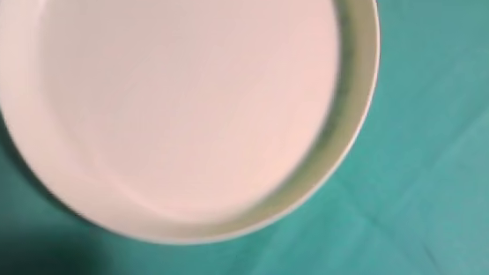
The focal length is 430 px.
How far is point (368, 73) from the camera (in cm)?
23.3
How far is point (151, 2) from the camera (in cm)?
23.4
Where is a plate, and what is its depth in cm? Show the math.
Pixel: (180, 104)
Endpoints: (3, 115), (365, 115)
Span in the image = 365 - 3 = 362 px
Physical span: about 18.2 cm
Distance = focal length * physical span / span in the image = 430 * 18.2 / 362 = 21.6 cm
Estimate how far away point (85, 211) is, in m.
0.212
